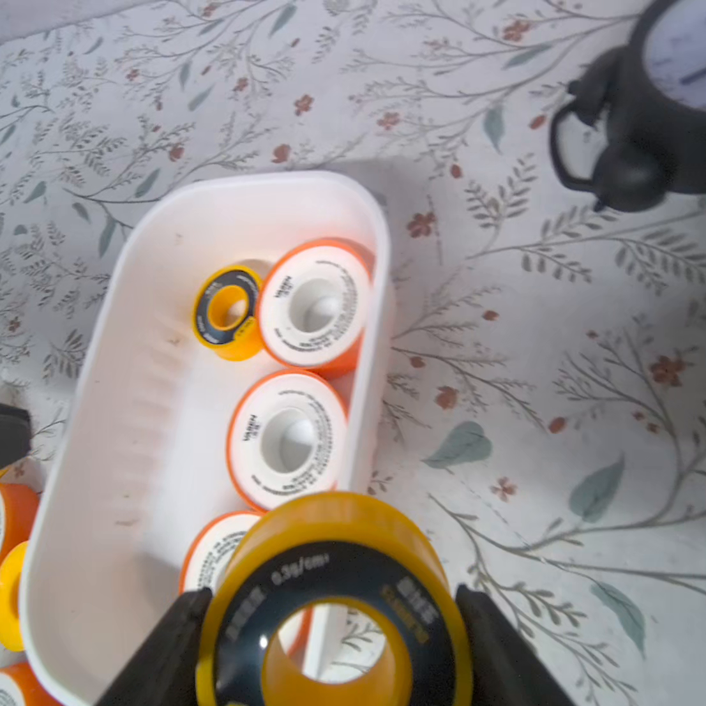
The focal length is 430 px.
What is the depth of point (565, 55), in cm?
25.3
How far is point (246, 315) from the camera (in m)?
0.265
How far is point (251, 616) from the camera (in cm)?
7.7
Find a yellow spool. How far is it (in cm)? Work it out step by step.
Position in the image: (334, 546)
Endpoints: (202, 629), (464, 629)
Size in the image = 464 - 202 = 262 px
Physical size ≈ 4.7 cm
Depth = focal length * physical size / size in the image = 430 * 4.7 / 262 = 7.7 cm
